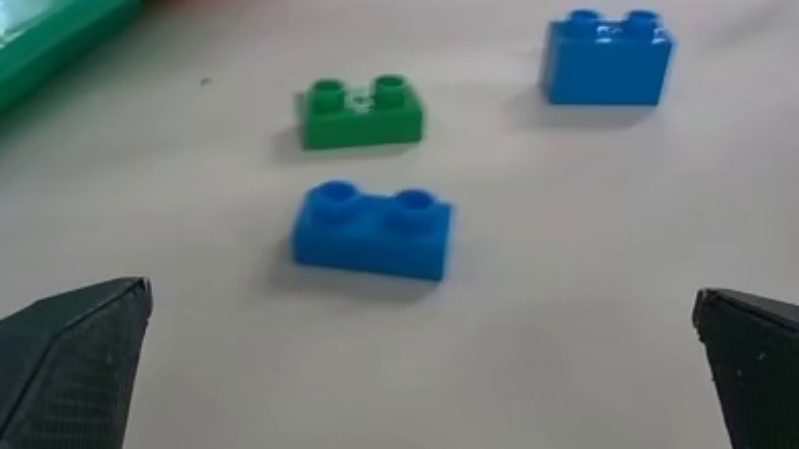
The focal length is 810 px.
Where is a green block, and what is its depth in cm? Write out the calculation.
Pixel: (343, 115)
Opposite edges: (299, 114), (422, 110)
Apparent size = sqrt((422 - 299)^2 + (114 - 110)^2) = 123 px
Real size ≈ 3.2 cm
Distance = focal length * real size / apparent size = 810 * 3.2 / 123 = 21.1 cm
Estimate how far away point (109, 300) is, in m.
0.089
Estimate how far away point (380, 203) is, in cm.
17.3
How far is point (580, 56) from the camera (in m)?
0.223
